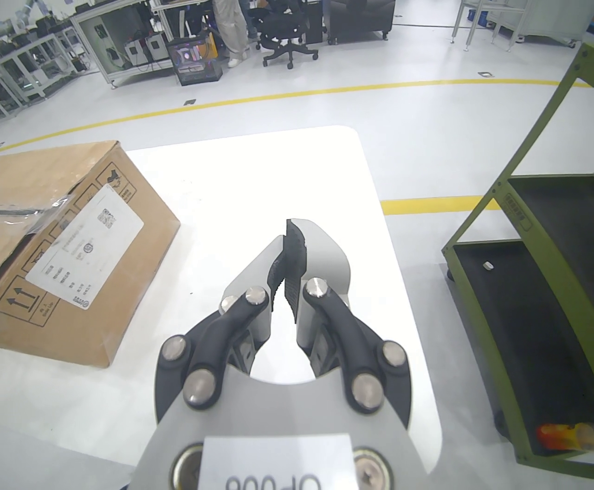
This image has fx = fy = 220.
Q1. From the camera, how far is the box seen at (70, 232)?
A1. 0.227 m

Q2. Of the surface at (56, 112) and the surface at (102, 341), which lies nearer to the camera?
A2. the surface at (102, 341)

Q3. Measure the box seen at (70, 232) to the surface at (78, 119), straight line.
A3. 3.307 m

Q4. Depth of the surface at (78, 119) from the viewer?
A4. 2.396 m

